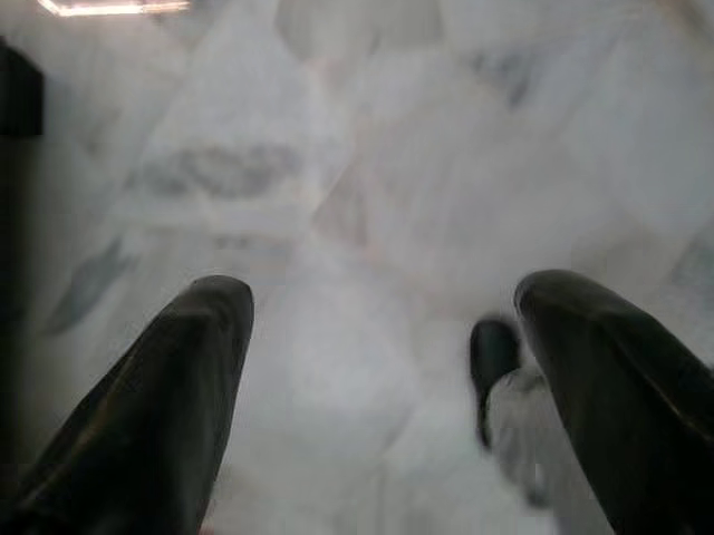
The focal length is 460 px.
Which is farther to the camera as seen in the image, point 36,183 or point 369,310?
point 36,183

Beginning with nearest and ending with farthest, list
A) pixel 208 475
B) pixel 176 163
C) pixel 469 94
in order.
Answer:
pixel 208 475, pixel 469 94, pixel 176 163

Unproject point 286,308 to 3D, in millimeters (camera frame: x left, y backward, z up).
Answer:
(116, -705, -63)

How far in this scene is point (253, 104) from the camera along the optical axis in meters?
0.729

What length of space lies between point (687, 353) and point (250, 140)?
0.732 m

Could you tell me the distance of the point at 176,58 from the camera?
79.1 cm

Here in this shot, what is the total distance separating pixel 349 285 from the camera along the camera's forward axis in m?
0.685

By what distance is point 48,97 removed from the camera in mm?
851

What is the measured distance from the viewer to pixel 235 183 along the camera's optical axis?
73.3cm

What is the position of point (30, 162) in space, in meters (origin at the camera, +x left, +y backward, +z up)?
(0.627, -0.855, 0.201)

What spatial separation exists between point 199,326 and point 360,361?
622 mm

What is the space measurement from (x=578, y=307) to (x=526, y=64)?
668mm

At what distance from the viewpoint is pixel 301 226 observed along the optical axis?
0.702 meters

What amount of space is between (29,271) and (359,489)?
733 millimetres

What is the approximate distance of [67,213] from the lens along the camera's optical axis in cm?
84.6

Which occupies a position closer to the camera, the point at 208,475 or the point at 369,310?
the point at 208,475

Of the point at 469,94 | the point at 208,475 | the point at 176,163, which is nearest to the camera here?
the point at 208,475

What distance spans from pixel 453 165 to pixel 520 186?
10.0 centimetres

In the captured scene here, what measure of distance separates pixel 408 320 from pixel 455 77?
14.35 inches

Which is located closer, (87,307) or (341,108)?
(341,108)

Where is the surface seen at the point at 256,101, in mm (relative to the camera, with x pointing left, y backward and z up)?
(169, -728, 268)

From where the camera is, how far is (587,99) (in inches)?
24.83

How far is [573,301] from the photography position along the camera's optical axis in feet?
0.276
